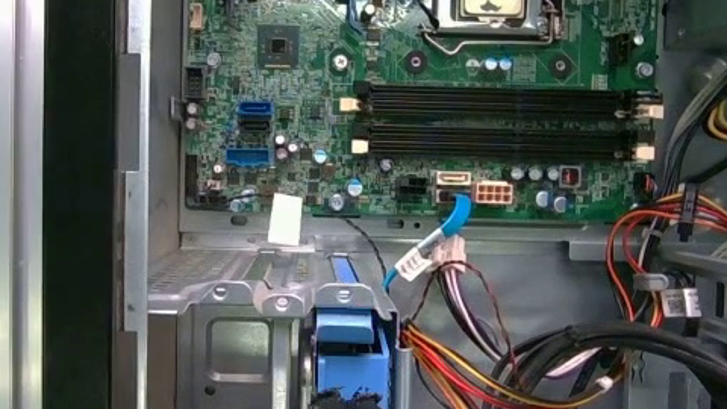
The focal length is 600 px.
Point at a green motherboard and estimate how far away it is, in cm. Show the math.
Position in the image: (424, 3)
Edges: (189, 15), (656, 23)
Size in the image = √((656 - 189)² + (23 - 15)²) = 467 px
Actual size ≈ 24.5 cm
Depth = focal length × actual size / size in the image = 600 × 24.5 / 467 = 31.5 cm
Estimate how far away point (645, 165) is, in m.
0.314
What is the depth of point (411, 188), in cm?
30.6
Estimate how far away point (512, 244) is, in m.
0.327
